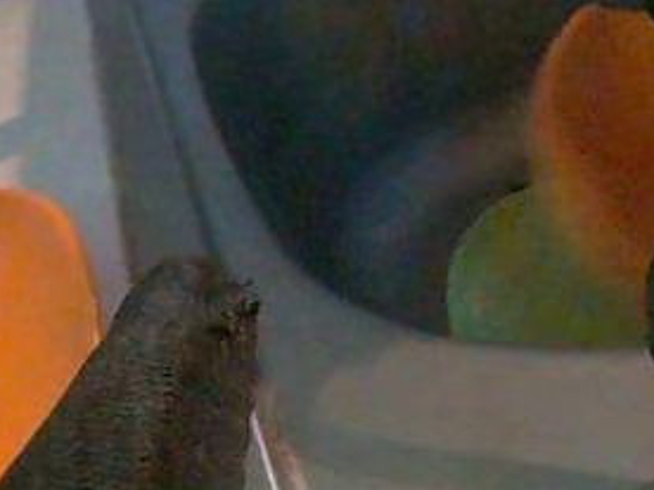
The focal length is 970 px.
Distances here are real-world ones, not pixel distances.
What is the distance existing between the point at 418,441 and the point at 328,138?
285 millimetres

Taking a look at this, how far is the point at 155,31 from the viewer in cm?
37.8

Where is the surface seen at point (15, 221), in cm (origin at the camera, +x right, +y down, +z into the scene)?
(-8.0, -0.6, 25.0)

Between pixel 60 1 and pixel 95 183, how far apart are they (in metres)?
0.171

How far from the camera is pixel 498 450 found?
169 mm

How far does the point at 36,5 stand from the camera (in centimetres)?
44.1

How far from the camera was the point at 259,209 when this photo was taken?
26.7 cm

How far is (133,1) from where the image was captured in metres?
0.404

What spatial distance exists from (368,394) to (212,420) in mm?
111

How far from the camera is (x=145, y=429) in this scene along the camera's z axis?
0.236 ft

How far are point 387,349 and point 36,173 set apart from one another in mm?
169

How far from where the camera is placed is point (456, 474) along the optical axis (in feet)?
0.552

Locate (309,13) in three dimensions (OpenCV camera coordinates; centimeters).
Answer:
(-0.8, -10.6, 43.7)

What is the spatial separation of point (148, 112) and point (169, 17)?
78 millimetres

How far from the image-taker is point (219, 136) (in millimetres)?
301

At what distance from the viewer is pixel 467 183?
48.2 cm

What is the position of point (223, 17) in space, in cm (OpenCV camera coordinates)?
(-4.3, -9.5, 40.2)
